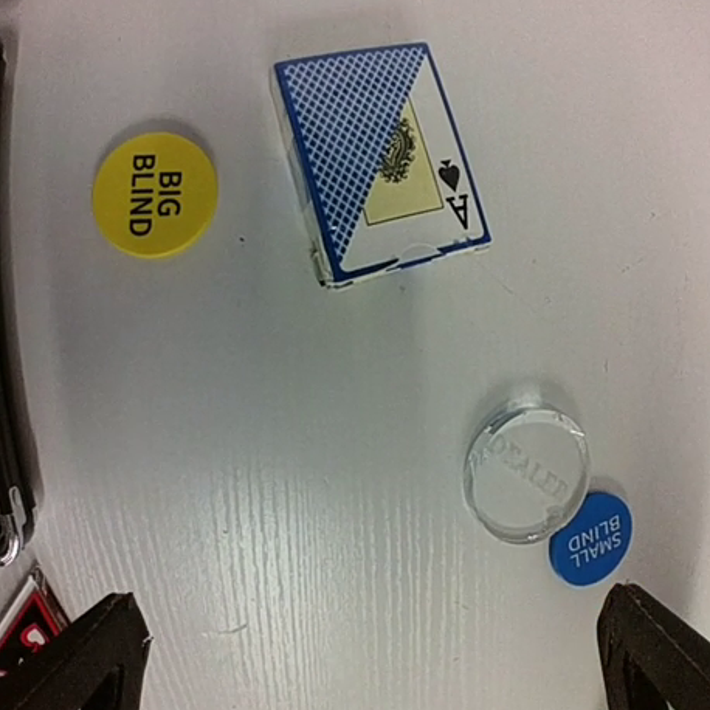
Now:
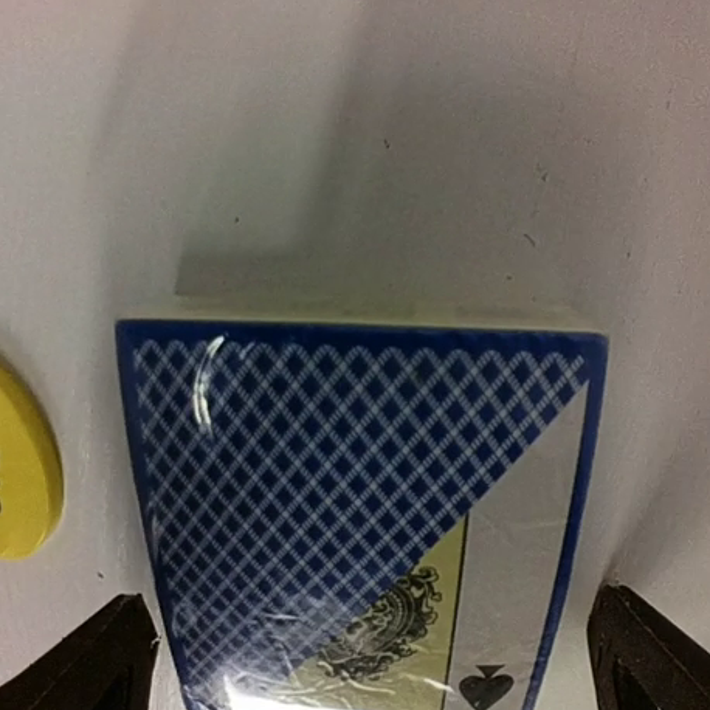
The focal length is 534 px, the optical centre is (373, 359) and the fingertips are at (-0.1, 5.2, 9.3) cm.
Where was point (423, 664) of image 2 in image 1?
[421, 165]
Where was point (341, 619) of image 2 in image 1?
[383, 148]
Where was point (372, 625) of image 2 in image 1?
[394, 147]
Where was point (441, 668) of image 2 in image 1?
[428, 166]
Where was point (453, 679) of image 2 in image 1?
[435, 172]
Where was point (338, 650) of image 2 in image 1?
[386, 165]
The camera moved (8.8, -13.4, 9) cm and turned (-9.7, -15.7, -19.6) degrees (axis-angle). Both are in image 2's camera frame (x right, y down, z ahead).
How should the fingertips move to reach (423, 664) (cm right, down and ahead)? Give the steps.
In image 1: (421, 165)
Lens distortion: too large to triangulate
Estimated depth: about 7.5 cm
Right of the camera: about 0.8 cm
Down from the camera: about 4.8 cm
Offset = (right, down, depth) - fingertips = (0.8, 4.8, 7.5) - (-0.1, 5.2, 9.3) = (0.9, -0.4, -1.8) cm
Between the fingers? maybe
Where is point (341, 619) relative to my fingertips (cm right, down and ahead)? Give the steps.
In image 1: (383, 148)
Lens distortion: too large to triangulate
Estimated depth: about 7.4 cm
Right of the camera: about -0.5 cm
Down from the camera: about 3.9 cm
Offset = (right, down, depth) - fingertips = (-0.5, 3.9, 7.4) - (-0.1, 5.2, 9.3) = (-0.4, -1.3, -1.9) cm
Between the fingers? no
